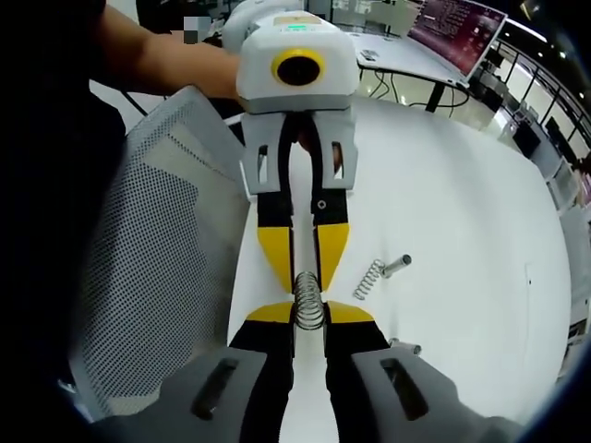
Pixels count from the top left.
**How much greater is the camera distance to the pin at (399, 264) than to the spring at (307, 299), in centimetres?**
5.8 centimetres.

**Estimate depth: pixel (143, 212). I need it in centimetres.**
14.4 centimetres.

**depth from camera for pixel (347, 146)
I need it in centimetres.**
12.3 centimetres.

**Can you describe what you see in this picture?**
Two grippers facing each other hold a metal coil spring above a white table, with another spring and small metal cylindrical parts lying nearby and a person's arm in the background.

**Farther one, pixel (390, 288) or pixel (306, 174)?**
Pixel (306, 174).

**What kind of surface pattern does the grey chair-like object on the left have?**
A perforated, mesh-like pattern

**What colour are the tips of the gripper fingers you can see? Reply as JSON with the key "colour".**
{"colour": "yellow"}

